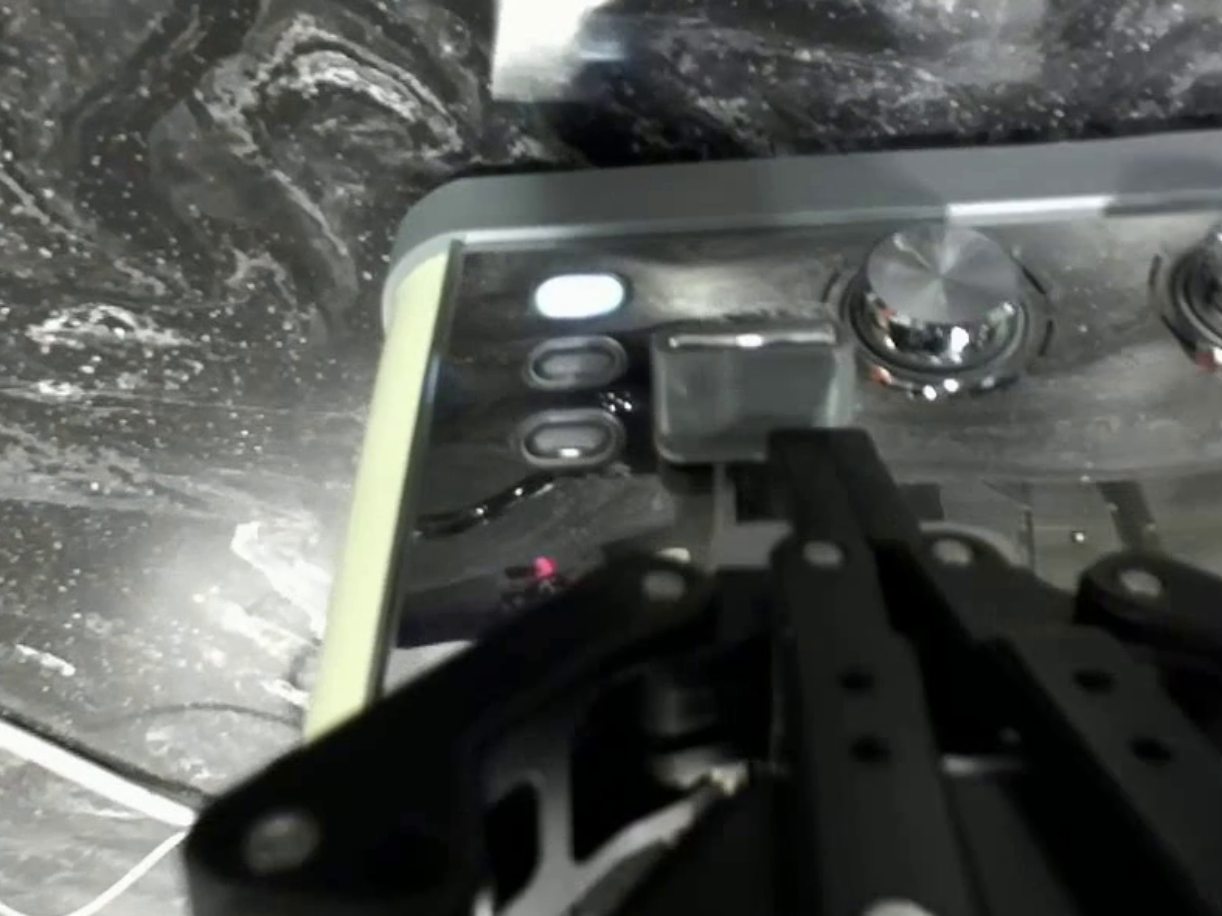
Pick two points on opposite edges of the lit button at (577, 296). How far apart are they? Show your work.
True span ≈ 1.8 cm
Edge pixels: (531, 300), (625, 292)
Span in pixels = √((625 - 531)² + (300 - 292)²) = 94 px
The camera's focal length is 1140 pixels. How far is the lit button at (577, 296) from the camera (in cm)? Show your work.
Distance from the camera = focal length · true span / span in pixels = 1140 · 1.8 / 94 = 21.8 cm
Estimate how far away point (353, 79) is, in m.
0.231
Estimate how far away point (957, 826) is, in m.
0.078
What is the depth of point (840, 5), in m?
0.216
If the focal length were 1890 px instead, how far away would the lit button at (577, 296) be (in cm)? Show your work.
Distance from the camera = focal length · true span / span in pixels = 1890 · 1.8 / 94 = 36.2 cm
